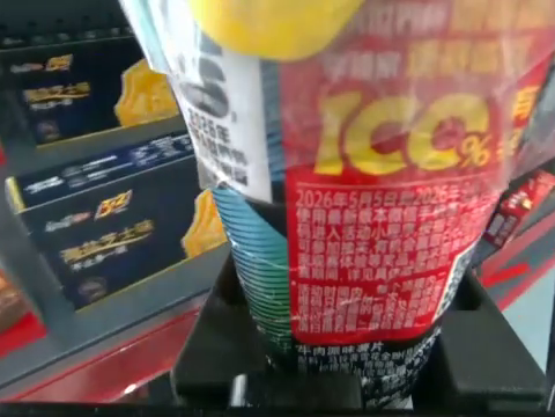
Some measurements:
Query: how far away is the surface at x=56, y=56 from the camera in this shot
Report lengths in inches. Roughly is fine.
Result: Looks like 14 inches.
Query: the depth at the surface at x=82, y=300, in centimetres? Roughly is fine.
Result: That's 26 centimetres.
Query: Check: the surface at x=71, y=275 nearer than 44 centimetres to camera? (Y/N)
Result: Y.
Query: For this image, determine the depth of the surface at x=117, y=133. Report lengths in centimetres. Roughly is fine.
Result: 43 centimetres from the camera.
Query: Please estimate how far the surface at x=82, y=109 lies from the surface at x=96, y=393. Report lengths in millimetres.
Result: That's roughly 282 millimetres.
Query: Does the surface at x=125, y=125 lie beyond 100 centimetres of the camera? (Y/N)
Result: N.
